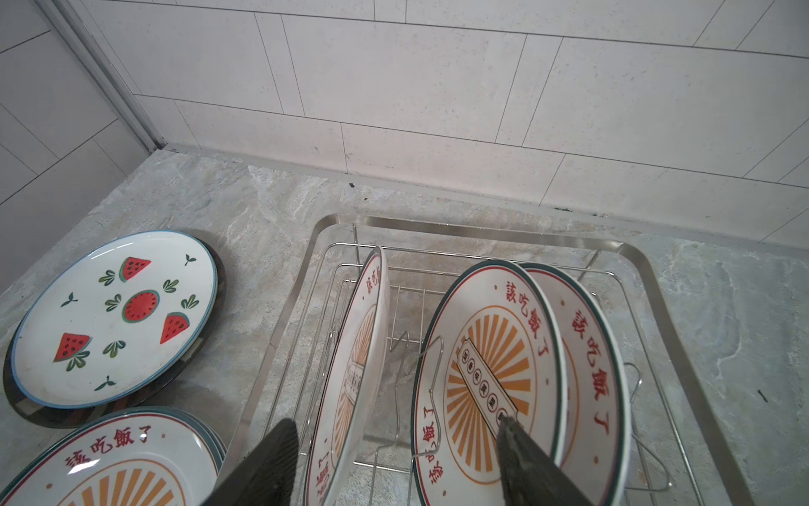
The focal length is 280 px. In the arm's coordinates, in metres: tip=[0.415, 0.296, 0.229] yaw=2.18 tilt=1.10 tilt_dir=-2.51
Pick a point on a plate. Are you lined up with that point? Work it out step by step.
Plate: at (501, 364)
Where the gripper would land if lowered straight down: (397, 475)
Gap right in the picture ≈ 0.074 m
Gap up in the picture ≈ 0.051 m
Picture right, in the arm's axes = (cos(yaw), sin(yaw)) = (cos(2.18), sin(2.18)) = (-0.572, 0.820)
Picture up, in the arm's axes = (-sin(yaw), cos(yaw)) = (-0.820, -0.572)
Move = gap right × picture right + gap up × picture up = 0.074 × (-0.572, 0.820) + 0.051 × (-0.820, -0.572) = (-0.084, 0.032) m
Target = tip + move = (0.415, 0.296) + (-0.084, 0.032) = (0.331, 0.328) m
Distance to move = √((-0.084)² + 0.032²) = 0.090 m
Lined up (within 0.02 m)? 0.090 ≥ 0.02, so no
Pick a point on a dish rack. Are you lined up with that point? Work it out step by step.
Dish rack: at (419, 283)
Where the gripper would land if lowered straight down: (397, 475)
Gap right in the picture ≈ 0.034 m
Gap up in the picture ≈ 0.193 m
Picture right, in the arm's axes = (cos(yaw), sin(yaw)) = (cos(2.18), sin(2.18)) = (-0.572, 0.820)
Picture up, in the arm's axes = (-sin(yaw), cos(yaw)) = (-0.820, -0.572)
Move = gap right × picture right + gap up × picture up = 0.034 × (-0.572, 0.820) + 0.193 × (-0.820, -0.572) = (-0.178, -0.083) m
Target = tip + move = (0.415, 0.296) + (-0.178, -0.083) = (0.237, 0.213) m
Distance to move = √((-0.178)² + (-0.083)²) = 0.196 m
Lined up (within 0.02 m)? 0.196 ≥ 0.02, so no
